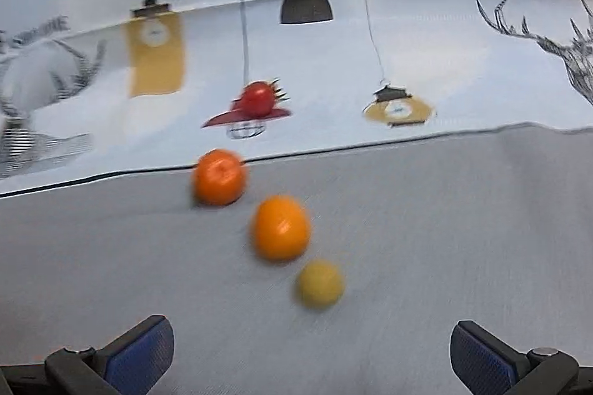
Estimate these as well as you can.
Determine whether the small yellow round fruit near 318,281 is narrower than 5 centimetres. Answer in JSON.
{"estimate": true}
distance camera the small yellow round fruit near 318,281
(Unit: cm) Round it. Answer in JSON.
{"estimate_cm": 26}
